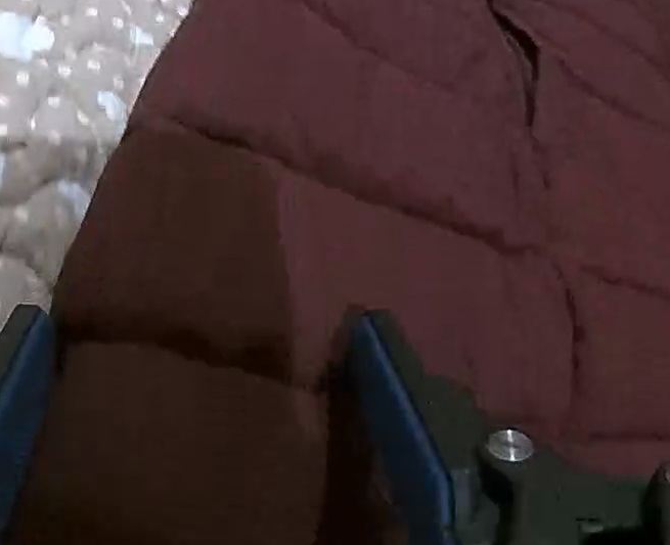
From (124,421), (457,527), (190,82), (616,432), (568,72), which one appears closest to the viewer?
(457,527)

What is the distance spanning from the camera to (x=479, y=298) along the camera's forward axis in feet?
0.50

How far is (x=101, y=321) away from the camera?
0.373ft

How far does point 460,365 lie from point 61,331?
0.283 ft

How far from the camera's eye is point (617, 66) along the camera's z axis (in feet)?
0.84

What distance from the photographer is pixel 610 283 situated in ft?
0.58

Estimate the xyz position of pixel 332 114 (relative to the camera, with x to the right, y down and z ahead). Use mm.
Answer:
(0, -38, 148)

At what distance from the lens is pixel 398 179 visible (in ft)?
0.50

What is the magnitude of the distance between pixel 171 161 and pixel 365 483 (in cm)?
7.9

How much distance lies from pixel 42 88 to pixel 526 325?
5.32 inches

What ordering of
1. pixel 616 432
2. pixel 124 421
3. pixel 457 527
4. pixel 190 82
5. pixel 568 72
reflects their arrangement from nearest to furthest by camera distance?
pixel 457 527, pixel 124 421, pixel 190 82, pixel 616 432, pixel 568 72

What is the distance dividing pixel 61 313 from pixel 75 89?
0.209ft

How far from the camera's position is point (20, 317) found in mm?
103

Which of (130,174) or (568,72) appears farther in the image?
(568,72)

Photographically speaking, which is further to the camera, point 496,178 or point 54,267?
point 496,178

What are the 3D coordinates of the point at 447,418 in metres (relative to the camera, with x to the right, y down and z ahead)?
(0.018, 0.023, 0.094)

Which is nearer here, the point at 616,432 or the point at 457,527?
the point at 457,527

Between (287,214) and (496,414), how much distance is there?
67 mm

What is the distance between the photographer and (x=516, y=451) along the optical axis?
85 millimetres

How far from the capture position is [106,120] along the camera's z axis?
14.5 cm

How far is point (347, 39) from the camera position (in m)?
0.16

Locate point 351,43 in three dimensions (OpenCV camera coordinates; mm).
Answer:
(5, -59, 158)

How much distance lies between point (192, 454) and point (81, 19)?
11.9 centimetres
